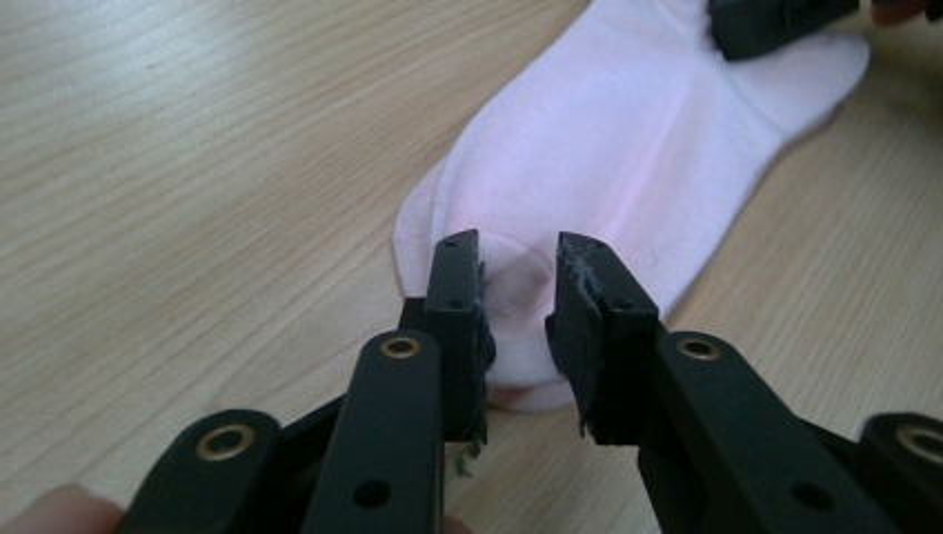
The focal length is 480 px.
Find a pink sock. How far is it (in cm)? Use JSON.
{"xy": [617, 150], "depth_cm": 13.8}
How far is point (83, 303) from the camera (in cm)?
10.4
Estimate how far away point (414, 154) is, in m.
0.138
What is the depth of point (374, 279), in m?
0.118
